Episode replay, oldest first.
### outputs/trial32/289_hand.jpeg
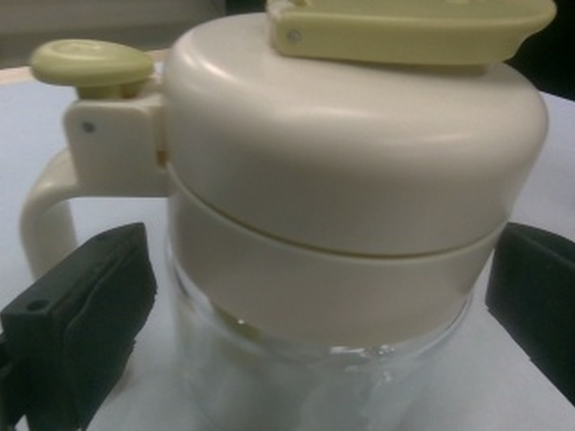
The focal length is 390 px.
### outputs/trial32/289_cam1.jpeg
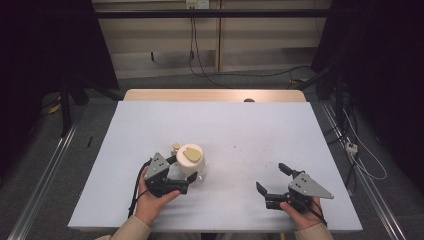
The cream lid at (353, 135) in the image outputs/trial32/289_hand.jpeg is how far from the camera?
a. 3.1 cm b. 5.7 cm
b
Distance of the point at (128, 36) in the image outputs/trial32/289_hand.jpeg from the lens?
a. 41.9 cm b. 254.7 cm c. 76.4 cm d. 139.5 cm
d
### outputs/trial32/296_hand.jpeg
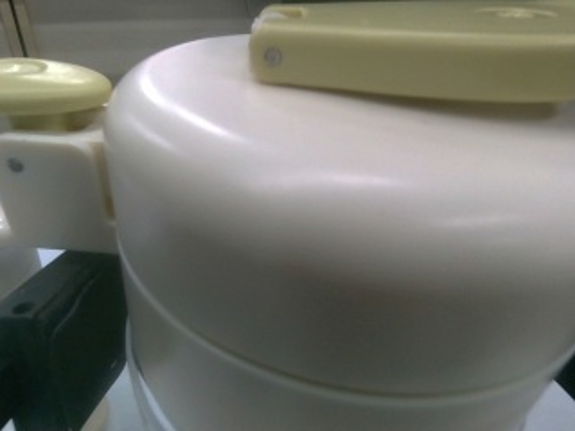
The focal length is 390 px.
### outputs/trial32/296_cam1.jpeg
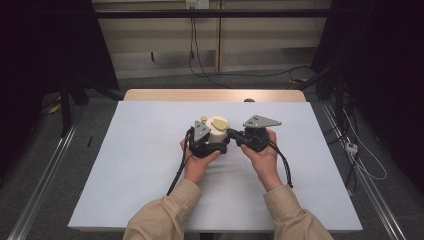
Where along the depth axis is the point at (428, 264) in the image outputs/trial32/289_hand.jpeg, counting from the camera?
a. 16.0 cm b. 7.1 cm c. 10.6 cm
b
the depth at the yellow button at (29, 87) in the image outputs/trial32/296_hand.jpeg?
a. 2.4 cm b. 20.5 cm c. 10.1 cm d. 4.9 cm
d
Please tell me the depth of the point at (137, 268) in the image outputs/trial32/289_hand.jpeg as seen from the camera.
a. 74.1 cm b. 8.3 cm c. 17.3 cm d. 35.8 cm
b
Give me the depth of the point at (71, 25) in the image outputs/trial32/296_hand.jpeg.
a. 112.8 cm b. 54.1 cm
a
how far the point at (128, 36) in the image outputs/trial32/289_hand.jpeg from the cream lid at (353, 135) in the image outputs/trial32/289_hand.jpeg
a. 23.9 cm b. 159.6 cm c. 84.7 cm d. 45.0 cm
b
